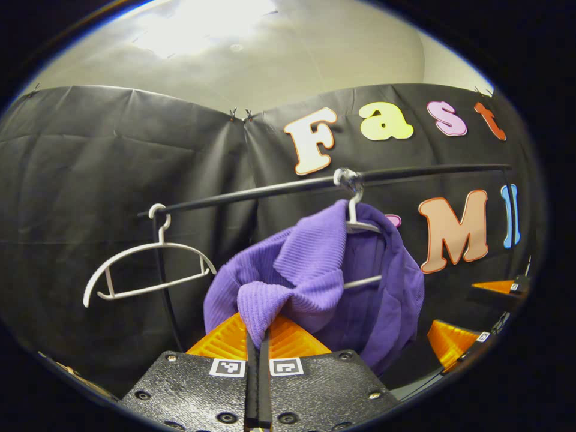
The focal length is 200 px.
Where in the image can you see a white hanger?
(353, 207)

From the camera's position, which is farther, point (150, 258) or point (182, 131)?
point (182, 131)

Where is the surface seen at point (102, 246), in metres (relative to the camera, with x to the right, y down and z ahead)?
(-0.504, 0.097, 0.338)

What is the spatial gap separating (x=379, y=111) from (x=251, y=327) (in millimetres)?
924

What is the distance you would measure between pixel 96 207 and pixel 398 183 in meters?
0.979

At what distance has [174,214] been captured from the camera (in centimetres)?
56.6

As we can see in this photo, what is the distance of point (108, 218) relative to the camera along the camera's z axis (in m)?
0.364

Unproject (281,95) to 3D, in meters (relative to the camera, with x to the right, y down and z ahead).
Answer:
(-0.003, -0.916, 1.049)

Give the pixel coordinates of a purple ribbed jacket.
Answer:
[330,270]

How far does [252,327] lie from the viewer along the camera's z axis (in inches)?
3.69

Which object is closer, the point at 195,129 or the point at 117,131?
the point at 117,131

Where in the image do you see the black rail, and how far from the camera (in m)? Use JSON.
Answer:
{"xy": [258, 194], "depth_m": 0.295}

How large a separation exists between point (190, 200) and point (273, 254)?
1.841 ft

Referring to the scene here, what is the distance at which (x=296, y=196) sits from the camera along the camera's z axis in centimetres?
83.2

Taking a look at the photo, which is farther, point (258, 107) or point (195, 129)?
point (258, 107)

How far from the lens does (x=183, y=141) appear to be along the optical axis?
64.0cm

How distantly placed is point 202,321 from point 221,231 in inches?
16.13

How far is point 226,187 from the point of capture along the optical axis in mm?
799

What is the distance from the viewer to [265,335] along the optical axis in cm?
9.0

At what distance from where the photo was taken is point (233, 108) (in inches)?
41.13
